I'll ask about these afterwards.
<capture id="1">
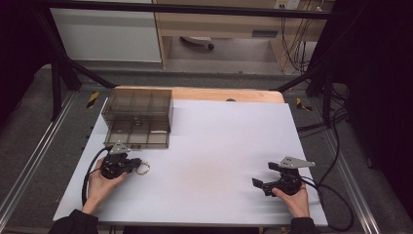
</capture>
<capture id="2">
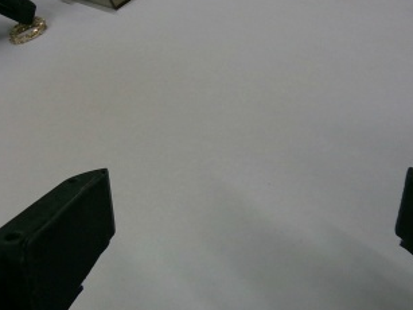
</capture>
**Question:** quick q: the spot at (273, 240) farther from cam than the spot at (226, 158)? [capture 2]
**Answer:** No.

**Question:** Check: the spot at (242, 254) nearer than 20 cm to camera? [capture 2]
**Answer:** Yes.

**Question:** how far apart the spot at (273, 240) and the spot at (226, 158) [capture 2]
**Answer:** Around 5.5 cm.

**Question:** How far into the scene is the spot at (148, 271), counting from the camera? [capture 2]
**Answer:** Somewhere near 13.6 cm.

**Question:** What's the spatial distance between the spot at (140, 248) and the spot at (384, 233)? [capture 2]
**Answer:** roughly 11.0 cm

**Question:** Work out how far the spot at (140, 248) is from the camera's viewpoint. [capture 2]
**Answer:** It's 14.4 cm away.

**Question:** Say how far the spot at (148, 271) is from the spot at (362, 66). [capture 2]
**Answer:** Looks like 17.6 cm.

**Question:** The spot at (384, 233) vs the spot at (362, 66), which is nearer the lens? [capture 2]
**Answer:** The spot at (384, 233) sits closer.

